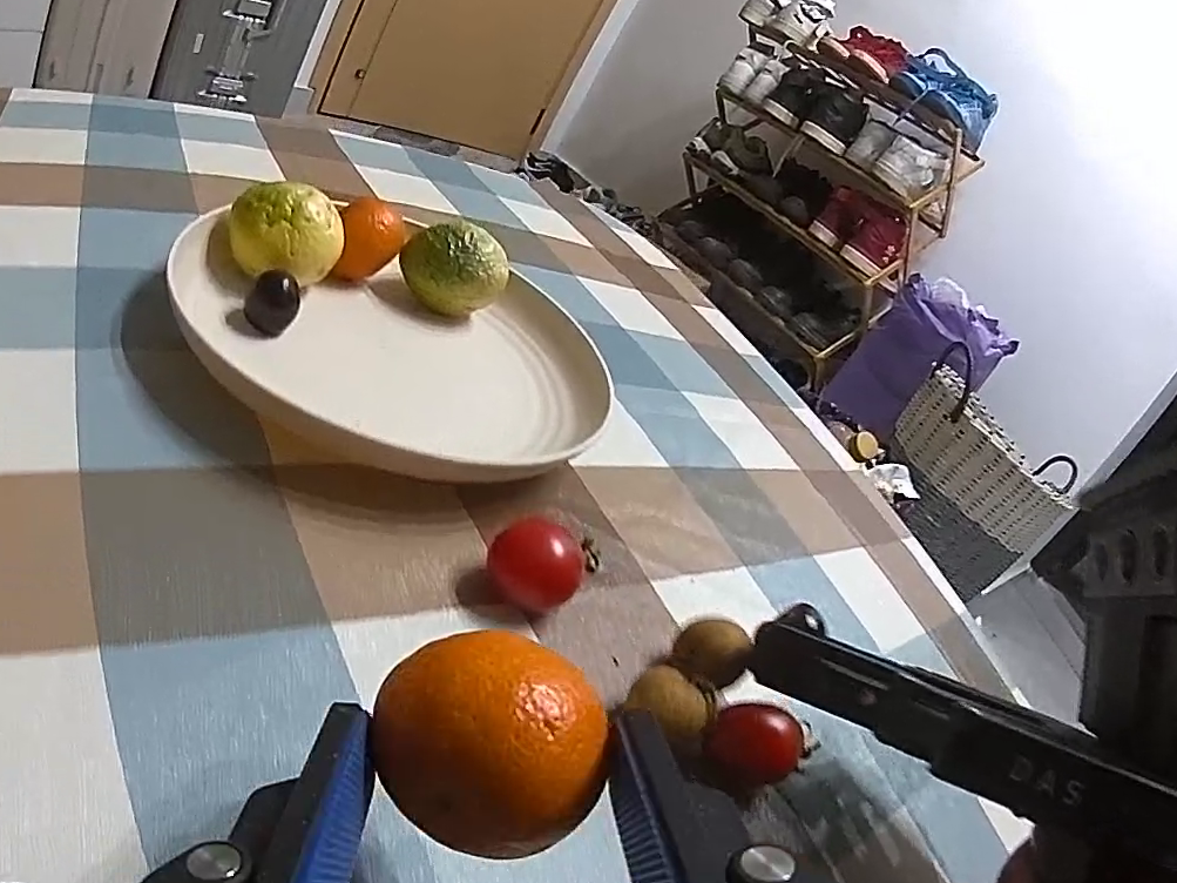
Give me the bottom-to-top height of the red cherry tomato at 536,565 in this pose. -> about 1.0 inches
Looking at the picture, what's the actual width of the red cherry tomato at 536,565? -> about 1.2 inches
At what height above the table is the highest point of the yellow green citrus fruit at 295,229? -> about 2.0 inches
